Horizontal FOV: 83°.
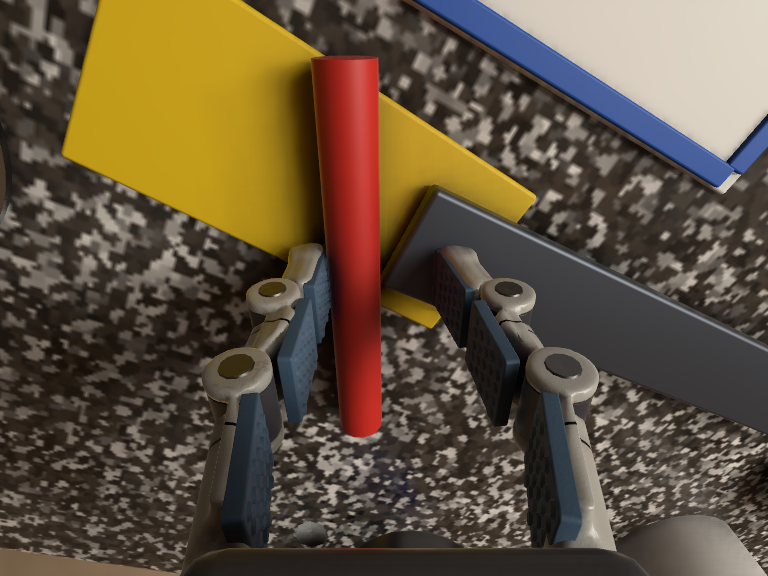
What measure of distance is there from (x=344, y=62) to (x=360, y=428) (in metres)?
0.134

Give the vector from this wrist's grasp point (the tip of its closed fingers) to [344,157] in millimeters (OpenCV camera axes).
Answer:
(-14, -40, -20)

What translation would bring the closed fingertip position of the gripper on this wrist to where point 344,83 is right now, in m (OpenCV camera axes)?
(-0.013, -0.056, -0.030)

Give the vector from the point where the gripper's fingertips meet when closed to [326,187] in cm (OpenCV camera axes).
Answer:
(-2.0, -3.3, -1.2)

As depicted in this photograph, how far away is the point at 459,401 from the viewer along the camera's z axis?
8.08 inches

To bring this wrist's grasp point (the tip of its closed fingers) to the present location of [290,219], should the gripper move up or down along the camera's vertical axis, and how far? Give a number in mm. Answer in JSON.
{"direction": "up", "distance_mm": 27}

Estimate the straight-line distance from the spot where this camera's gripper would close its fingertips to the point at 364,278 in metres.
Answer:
0.011

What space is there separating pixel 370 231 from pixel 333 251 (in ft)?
0.045

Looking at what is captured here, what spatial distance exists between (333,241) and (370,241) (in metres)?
0.012

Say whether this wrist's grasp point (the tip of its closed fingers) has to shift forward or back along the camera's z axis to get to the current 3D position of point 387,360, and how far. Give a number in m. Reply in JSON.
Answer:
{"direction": "forward", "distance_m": 0.048}

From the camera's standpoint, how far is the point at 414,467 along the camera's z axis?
0.229 metres

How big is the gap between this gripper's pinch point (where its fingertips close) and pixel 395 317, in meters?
0.038

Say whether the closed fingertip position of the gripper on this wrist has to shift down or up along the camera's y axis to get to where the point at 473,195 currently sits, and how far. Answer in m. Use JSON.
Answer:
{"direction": "up", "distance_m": 0.035}

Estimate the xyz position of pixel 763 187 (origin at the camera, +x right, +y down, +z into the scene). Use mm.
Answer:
(139, -37, 159)

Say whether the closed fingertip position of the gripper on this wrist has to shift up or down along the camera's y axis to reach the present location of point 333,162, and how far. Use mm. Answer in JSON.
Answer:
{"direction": "up", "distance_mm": 39}

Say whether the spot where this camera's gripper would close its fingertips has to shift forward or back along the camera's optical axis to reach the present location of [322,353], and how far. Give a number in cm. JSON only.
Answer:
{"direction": "forward", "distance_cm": 4.4}

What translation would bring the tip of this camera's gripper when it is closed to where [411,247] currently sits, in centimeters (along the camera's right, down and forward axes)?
(0.7, -1.7, 0.7)

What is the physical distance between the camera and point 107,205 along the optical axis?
0.143 metres

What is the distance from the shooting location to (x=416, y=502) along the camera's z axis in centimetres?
24.6

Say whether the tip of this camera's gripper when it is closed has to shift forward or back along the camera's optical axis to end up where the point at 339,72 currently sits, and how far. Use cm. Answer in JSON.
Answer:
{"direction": "back", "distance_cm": 3.1}
